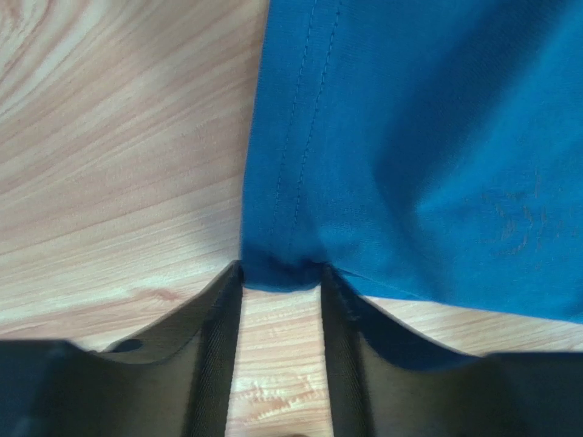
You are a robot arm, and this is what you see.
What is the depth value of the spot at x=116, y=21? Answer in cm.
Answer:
10.6
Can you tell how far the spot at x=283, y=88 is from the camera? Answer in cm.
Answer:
11.3
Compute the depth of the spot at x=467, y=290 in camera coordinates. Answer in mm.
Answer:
148
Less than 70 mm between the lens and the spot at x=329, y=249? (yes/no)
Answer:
No.
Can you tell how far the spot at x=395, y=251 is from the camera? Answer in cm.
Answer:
14.1
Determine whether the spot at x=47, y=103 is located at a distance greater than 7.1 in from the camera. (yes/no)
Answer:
No.
